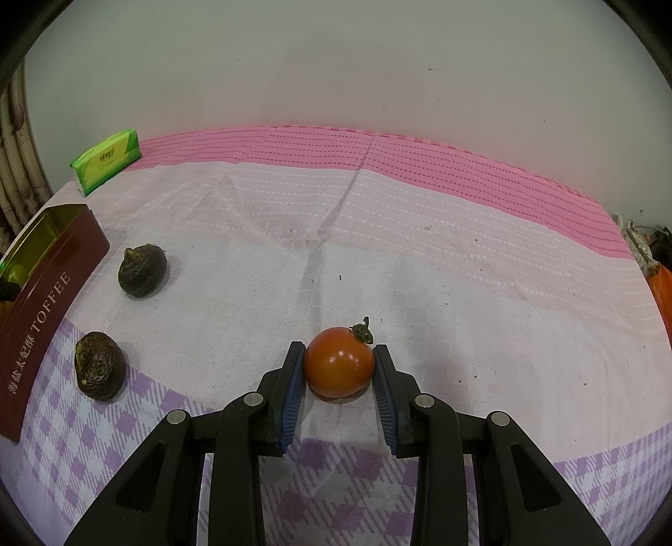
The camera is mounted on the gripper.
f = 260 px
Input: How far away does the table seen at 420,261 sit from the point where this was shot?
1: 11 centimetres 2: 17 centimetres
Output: 2
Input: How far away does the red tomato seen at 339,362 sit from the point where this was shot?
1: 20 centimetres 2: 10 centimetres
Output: 2
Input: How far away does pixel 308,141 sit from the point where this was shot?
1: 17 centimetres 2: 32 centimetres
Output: 2
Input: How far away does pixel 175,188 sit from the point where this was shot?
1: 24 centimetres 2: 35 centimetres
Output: 1
